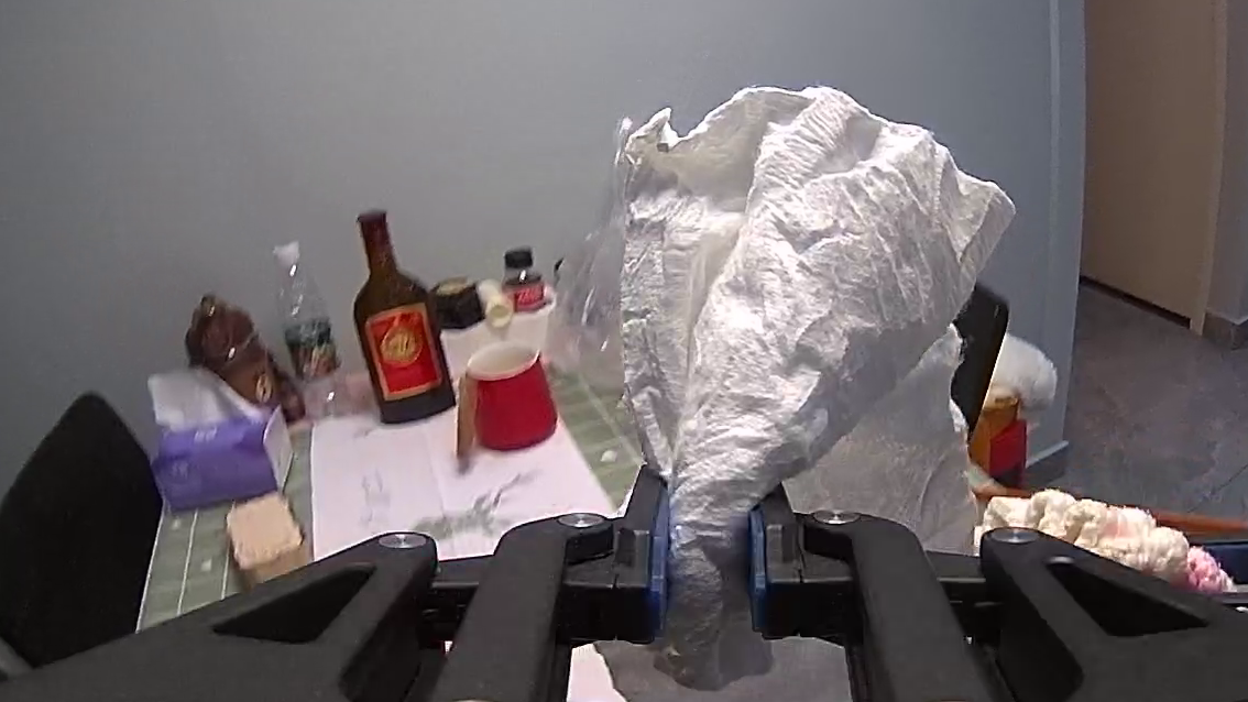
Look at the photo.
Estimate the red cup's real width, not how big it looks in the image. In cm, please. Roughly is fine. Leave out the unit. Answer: 8
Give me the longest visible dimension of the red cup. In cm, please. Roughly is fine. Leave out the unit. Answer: 12
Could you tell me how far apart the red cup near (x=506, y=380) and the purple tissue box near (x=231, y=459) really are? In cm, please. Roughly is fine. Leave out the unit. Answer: 32
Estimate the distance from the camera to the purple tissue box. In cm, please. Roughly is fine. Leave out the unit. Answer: 76
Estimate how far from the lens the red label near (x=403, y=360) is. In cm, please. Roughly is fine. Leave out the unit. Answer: 90
